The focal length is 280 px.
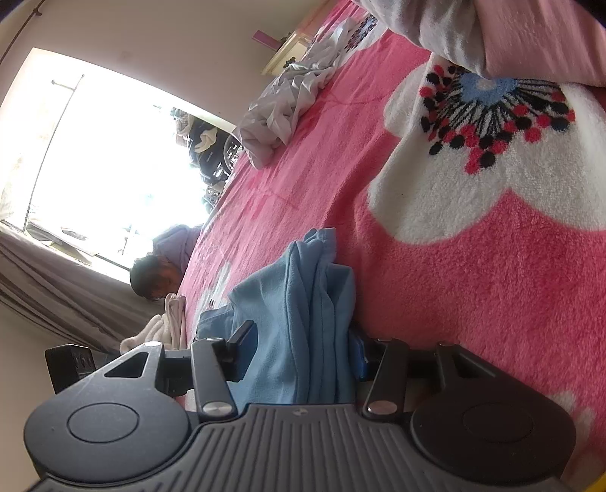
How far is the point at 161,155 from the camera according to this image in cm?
278.6

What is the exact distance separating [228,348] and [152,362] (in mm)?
30

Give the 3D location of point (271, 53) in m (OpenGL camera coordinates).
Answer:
(-0.191, 1.265, -1.389)

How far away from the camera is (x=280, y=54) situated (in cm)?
111.6

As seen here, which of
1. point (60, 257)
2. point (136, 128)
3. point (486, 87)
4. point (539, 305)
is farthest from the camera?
point (136, 128)

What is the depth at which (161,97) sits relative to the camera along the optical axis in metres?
1.423

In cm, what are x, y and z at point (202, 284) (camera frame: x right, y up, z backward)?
(-20.5, -4.9, -55.8)

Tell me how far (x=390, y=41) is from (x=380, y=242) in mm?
277

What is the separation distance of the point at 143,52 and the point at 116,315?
65.40 inches

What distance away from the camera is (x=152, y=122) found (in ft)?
8.616

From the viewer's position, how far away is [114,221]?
278.9 centimetres

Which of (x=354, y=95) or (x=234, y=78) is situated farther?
(x=234, y=78)

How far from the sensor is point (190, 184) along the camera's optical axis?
2965mm

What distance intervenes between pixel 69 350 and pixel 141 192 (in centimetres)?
323.4

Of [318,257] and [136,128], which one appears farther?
[136,128]

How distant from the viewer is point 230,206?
2.036 ft

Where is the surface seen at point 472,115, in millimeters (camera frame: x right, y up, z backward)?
(97, 82, -124)

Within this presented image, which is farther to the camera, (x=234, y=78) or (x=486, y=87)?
(x=234, y=78)

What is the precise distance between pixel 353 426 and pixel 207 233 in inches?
27.72

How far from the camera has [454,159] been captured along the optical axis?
129mm

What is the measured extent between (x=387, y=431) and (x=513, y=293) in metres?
0.070

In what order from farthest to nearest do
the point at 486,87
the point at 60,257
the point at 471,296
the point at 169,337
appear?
the point at 60,257, the point at 169,337, the point at 486,87, the point at 471,296

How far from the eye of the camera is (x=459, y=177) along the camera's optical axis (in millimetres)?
123
